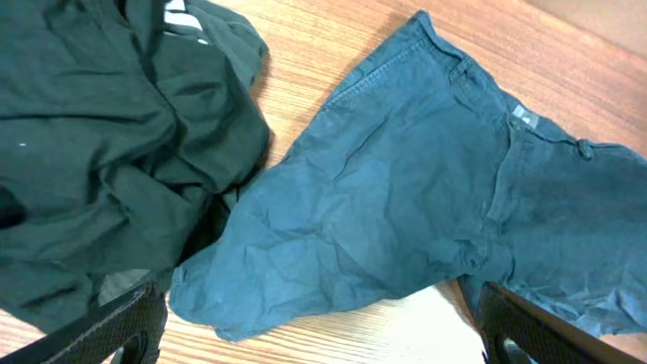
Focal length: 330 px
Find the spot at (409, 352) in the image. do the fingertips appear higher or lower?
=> higher
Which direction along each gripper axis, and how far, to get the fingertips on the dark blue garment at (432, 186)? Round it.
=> 0.12 meters right / 0.10 meters down / 0.27 meters forward
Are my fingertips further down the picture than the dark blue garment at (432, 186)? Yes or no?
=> yes
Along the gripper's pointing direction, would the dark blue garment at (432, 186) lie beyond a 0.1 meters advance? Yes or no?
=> yes
